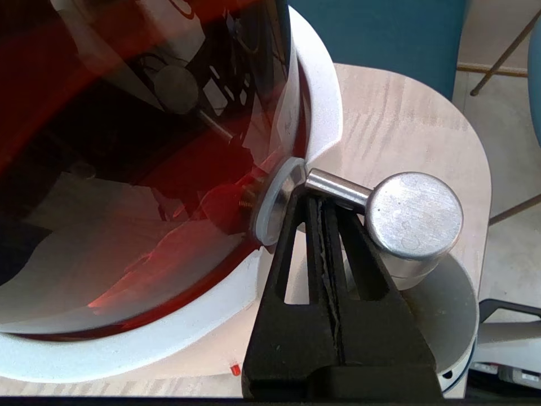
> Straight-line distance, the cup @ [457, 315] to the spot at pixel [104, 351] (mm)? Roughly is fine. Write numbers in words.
One hundred seventy-seven millimetres.
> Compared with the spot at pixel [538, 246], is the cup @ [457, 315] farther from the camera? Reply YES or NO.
NO.
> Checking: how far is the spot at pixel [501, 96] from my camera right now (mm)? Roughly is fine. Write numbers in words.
One thousand two hundred six millimetres.
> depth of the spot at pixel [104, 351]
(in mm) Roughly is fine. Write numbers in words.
One hundred twenty-four millimetres.
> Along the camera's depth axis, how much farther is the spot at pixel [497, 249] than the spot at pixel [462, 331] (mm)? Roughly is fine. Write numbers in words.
Eight hundred thirty-three millimetres.
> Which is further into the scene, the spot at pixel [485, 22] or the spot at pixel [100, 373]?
The spot at pixel [485, 22].
